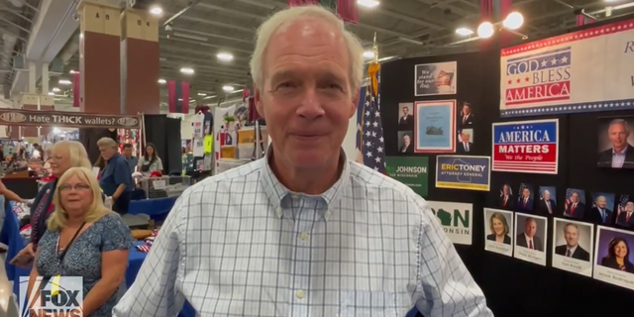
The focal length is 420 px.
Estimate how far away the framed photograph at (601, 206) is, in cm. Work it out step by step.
Endpoints: (601, 192), (601, 224)
Physical span ≈ 15.7 cm
Span in pixels = 224 − 192 = 32 px
Depth = focal length × physical span ÷ span in pixels = 420 × 15.7 ÷ 32 = 206.1 cm
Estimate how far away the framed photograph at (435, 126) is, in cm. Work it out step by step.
Endpoints: (435, 100), (435, 153)
Physical span ≈ 35.9 cm
Span in pixels = 153 − 100 = 53 px
Depth = focal length × physical span ÷ span in pixels = 420 × 35.9 ÷ 53 = 284.5 cm
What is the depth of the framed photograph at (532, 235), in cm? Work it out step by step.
Endpoints: (531, 214), (530, 262)
Physical span ≈ 27.4 cm
Span in pixels = √((531 − 530)² + (262 − 214)²) = 48 px
Depth = focal length × physical span ÷ span in pixels = 420 × 27.4 ÷ 48 = 239.8 cm
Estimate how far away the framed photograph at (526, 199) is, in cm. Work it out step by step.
Endpoints: (528, 183), (524, 211)
Physical span ≈ 16.5 cm
Span in pixels = √((528 − 524)² + (211 − 183)²) = 28 px
Depth = focal length × physical span ÷ span in pixels = 420 × 16.5 ÷ 28 = 247.5 cm
